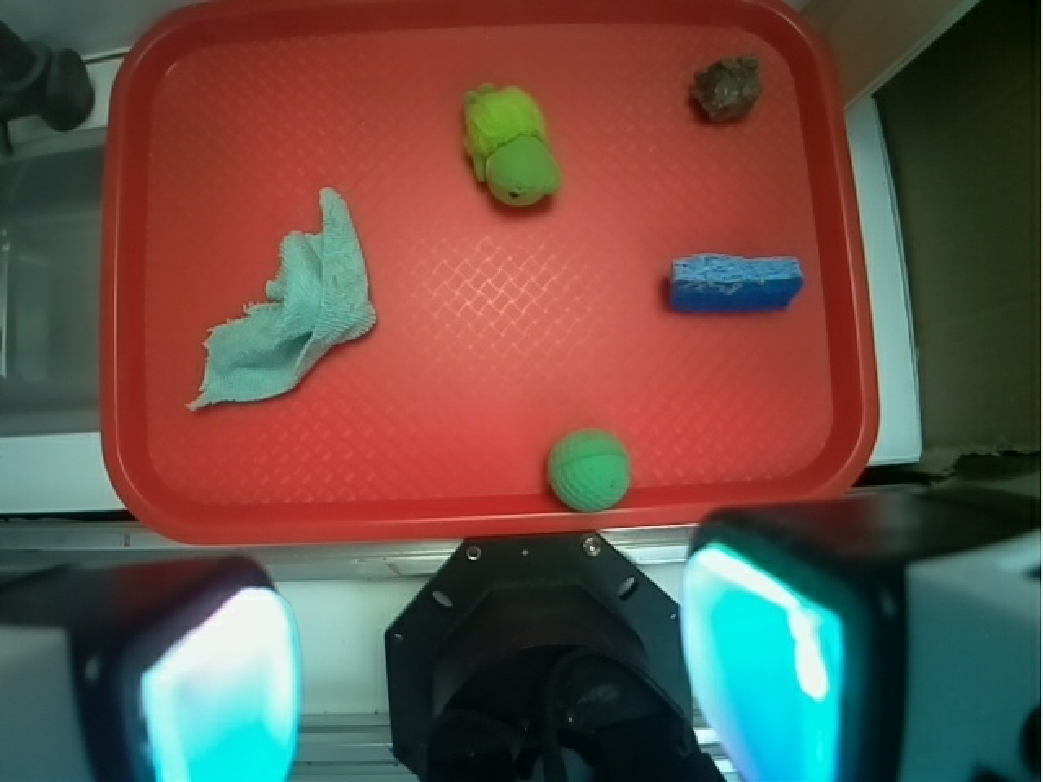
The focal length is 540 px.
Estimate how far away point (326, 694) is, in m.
0.291
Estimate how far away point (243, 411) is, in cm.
28.6
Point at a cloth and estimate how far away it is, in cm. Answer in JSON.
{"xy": [295, 318], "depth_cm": 26.5}
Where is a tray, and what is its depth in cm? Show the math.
Position in the image: (489, 373)
Edge pixels: (103, 272), (864, 272)
Apparent span = 864 - 103 = 761 px
Actual span ≈ 41.3 cm
Distance = focal length * actual span / apparent span = 540 * 41.3 / 761 = 29.3 cm
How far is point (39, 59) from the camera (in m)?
0.277
